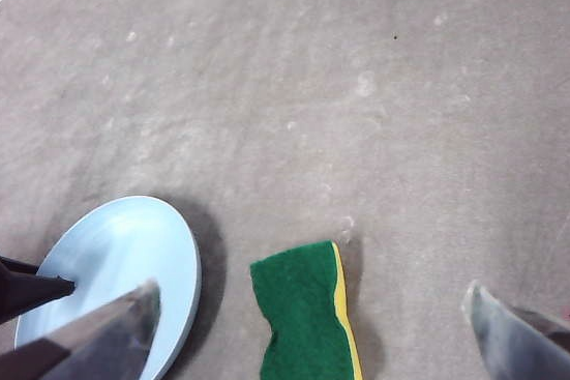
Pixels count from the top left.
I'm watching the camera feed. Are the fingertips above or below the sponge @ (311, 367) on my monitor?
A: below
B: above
B
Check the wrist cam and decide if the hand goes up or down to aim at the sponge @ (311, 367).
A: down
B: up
A
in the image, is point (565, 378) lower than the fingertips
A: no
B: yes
B
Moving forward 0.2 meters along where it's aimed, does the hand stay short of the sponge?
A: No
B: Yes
A
